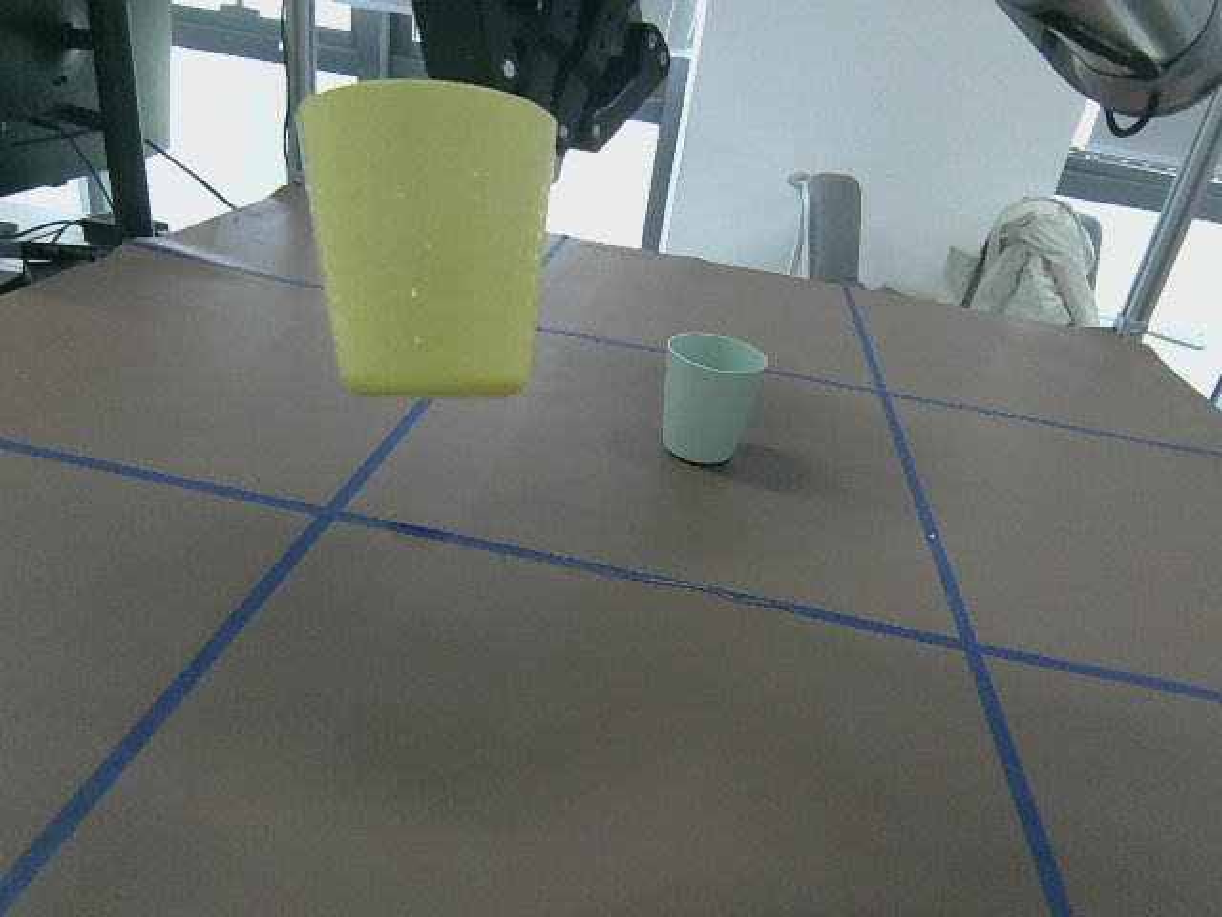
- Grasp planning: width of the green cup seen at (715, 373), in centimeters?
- Approximately 6.7 cm.
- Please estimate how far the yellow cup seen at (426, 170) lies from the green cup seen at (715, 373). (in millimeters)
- About 407 mm, straight-line.
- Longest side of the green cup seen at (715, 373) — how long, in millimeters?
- around 101 mm
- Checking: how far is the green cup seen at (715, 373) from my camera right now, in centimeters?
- 64.2 cm or so.
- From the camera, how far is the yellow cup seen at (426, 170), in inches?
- The yellow cup seen at (426, 170) sits about 10.1 in away.
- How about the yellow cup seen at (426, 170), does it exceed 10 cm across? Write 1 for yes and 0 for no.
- 0
